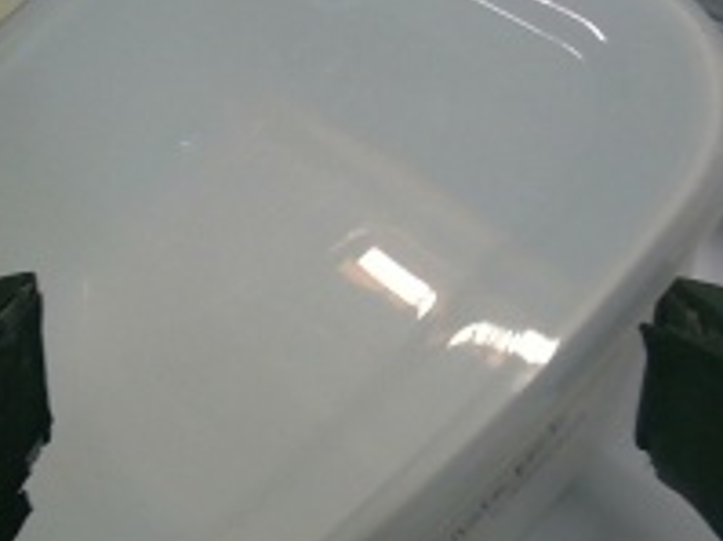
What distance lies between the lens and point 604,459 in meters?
0.144

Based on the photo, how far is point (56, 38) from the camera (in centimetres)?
14.3

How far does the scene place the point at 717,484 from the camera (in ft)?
0.299

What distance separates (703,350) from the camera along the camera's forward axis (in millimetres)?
89
